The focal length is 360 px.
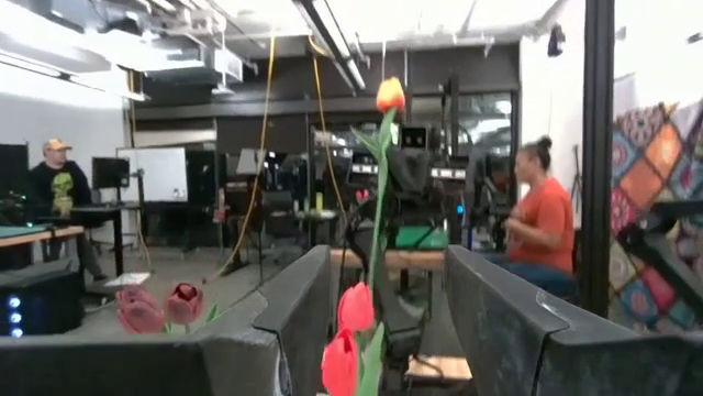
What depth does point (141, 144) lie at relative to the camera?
5.060 meters

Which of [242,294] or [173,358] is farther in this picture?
[242,294]

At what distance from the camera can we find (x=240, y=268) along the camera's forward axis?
4.594 m

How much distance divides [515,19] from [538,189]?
2.935 metres

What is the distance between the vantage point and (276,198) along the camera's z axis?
178.11 inches

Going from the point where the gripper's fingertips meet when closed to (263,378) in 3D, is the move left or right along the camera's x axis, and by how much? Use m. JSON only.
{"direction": "left", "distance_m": 0.023}

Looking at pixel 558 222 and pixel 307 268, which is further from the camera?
pixel 558 222

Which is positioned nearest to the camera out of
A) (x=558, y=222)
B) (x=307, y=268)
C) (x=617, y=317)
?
(x=307, y=268)

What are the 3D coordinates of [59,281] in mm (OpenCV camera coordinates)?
(-2356, 633, 2804)

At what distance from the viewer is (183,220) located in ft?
16.847

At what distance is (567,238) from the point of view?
2.131 meters

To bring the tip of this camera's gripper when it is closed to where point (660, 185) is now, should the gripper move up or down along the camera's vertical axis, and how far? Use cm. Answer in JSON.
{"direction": "up", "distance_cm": 13.4}

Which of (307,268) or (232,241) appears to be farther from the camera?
(232,241)

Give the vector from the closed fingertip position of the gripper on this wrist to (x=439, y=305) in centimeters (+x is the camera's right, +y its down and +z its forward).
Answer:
(72.8, 88.4, 298.8)

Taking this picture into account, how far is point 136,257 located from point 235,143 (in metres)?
1.997

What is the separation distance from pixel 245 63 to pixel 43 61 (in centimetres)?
217.0

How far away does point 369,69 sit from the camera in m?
4.746

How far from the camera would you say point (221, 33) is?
148.49 inches

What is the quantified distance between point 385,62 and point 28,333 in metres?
4.563

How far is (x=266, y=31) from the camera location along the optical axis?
4.078 metres

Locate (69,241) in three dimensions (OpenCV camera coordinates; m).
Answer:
(-2.568, 0.359, 3.163)

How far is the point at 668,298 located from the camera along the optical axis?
2.443 metres

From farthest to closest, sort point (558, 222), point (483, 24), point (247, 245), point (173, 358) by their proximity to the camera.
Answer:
point (247, 245), point (483, 24), point (558, 222), point (173, 358)

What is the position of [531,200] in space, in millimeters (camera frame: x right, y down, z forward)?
(1087, -5, 2191)

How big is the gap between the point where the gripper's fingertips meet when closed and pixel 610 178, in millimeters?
675

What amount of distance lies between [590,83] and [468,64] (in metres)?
4.510

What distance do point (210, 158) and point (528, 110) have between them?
4.408 meters
